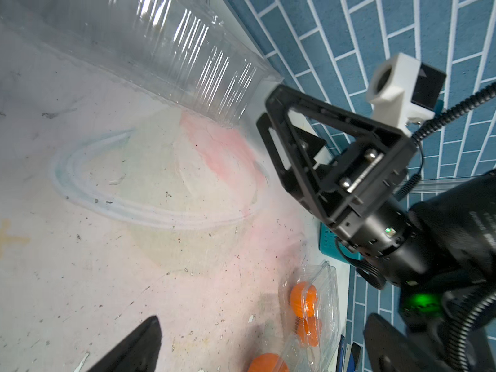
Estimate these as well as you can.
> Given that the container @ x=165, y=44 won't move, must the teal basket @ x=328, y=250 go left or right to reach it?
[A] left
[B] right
[A] left
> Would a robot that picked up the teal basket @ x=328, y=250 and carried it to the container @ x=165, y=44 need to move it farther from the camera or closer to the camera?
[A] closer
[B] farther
[A] closer
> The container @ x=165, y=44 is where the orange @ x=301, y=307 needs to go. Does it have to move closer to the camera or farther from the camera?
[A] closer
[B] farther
[A] closer
